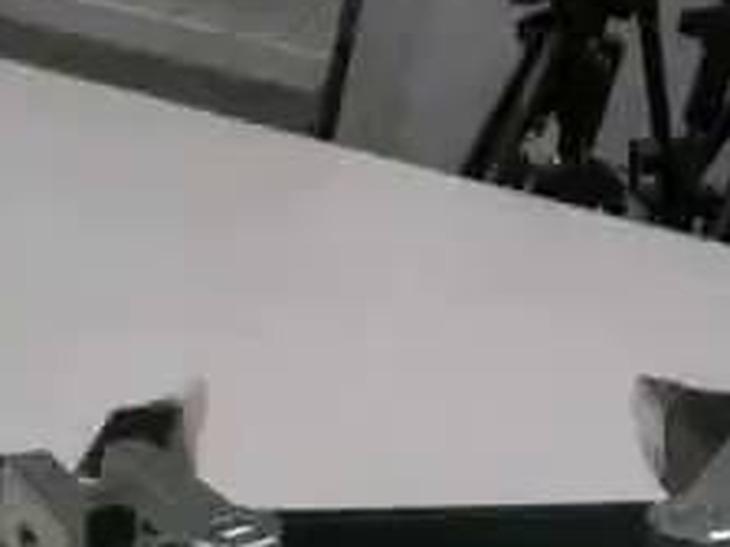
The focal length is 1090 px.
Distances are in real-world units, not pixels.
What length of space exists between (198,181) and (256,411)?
20.2 cm

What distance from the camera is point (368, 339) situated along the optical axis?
1.413ft

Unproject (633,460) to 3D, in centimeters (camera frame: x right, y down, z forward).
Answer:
(9.6, 6.6, 38.9)

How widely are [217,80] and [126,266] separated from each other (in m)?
1.011

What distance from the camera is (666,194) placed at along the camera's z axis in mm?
1194

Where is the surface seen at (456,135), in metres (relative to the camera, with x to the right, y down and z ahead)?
(0.136, -0.205, 1.597)

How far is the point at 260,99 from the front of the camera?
1432 mm

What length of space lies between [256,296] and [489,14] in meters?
1.173

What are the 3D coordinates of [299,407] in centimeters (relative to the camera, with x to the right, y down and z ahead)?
(-2.2, 4.5, 37.5)

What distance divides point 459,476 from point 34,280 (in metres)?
0.179

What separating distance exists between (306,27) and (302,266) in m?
0.759

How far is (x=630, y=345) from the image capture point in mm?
475

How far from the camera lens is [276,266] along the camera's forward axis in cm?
47.4

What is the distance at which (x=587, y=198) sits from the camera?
3.756 ft

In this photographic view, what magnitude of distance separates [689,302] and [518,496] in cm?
22.2

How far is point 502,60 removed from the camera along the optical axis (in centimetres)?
154.8

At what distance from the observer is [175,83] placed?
144.8cm

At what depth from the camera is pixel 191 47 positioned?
3.535ft
